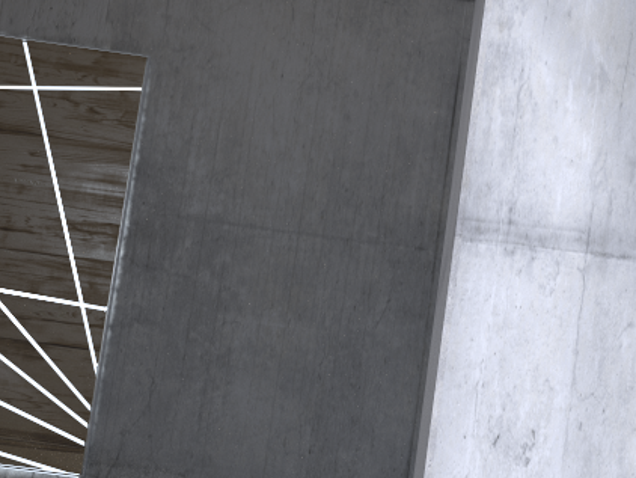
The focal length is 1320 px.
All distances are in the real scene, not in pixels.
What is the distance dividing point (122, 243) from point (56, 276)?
26 cm

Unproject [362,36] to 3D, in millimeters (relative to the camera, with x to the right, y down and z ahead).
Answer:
(169, -731, 4939)

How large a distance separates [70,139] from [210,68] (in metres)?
0.56

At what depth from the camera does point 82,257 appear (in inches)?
189

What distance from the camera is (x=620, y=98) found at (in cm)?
133

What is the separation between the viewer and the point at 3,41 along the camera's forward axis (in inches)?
195

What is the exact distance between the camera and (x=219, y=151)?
4873 mm

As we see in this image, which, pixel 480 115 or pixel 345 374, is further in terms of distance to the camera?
pixel 345 374

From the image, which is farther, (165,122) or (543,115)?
(165,122)

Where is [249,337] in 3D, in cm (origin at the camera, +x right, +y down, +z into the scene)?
(-24, 35, 473)

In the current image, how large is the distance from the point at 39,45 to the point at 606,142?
3891 mm

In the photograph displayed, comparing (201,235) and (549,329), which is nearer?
(549,329)

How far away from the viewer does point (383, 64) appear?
193 inches

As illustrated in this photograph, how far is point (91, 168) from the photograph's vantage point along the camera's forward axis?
485 cm

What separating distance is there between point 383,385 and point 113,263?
104 cm

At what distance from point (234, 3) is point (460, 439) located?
3886 mm

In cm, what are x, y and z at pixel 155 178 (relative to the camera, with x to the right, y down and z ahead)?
(-57, -21, 486)

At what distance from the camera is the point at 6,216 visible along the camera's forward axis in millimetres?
4828

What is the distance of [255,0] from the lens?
16.4 feet

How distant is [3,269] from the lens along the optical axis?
4.79 m

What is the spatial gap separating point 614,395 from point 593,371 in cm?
3
